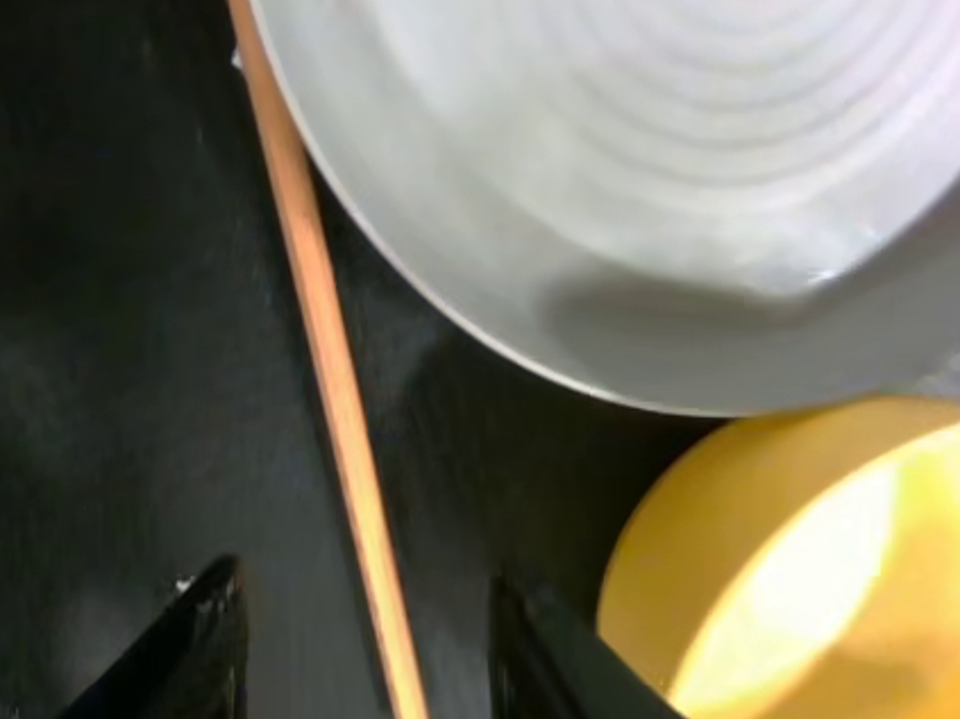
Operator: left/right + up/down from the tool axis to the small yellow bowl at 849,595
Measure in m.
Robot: Move the gripper 0.115 m right and 0.061 m down.
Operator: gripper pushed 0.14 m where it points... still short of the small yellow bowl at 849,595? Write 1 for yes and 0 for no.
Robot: 0
